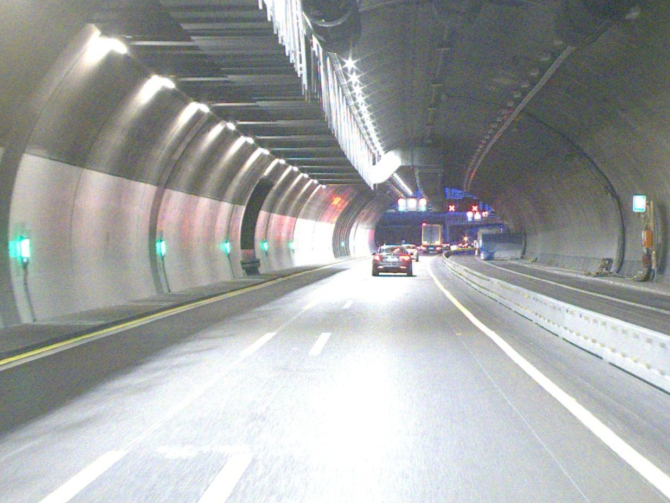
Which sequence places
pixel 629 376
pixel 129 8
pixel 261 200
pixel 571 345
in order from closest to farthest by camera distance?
1. pixel 629 376
2. pixel 571 345
3. pixel 129 8
4. pixel 261 200

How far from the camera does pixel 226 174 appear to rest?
61660mm

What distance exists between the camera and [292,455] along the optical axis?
1335cm

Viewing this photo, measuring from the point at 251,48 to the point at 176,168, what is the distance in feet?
49.6

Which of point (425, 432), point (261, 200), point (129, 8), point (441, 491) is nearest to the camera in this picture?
point (441, 491)

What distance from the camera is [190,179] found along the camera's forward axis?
53.7m

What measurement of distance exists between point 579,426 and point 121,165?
26.7 metres

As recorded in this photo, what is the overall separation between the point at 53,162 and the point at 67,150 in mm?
806

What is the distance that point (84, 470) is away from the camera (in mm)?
12527

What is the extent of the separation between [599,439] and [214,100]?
1331 inches

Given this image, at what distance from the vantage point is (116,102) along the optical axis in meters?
36.9

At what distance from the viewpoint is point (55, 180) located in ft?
113

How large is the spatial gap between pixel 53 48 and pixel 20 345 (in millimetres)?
5488

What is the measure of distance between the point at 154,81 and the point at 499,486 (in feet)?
91.9

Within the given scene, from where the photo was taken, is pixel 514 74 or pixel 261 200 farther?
pixel 261 200

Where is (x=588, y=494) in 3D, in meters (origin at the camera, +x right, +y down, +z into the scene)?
(1.57, 1.49, 11.48)

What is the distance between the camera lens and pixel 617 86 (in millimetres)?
61608

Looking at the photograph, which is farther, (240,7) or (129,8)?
(129,8)

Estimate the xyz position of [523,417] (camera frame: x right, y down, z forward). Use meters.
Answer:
(1.65, 1.45, 16.24)

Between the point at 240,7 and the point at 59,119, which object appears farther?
the point at 59,119

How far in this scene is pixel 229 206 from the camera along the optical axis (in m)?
66.3

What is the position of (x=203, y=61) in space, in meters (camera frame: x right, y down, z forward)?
(-2.61, -3.74, 37.00)

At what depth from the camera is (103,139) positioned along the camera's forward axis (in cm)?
3769
